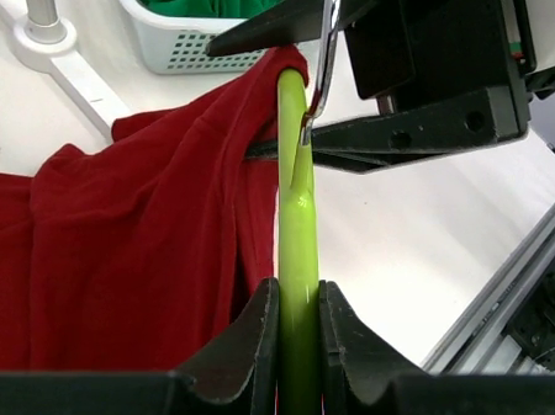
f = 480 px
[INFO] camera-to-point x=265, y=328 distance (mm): 100
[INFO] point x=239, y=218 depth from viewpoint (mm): 215
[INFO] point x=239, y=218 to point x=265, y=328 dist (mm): 117
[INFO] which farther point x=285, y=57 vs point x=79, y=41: point x=79, y=41
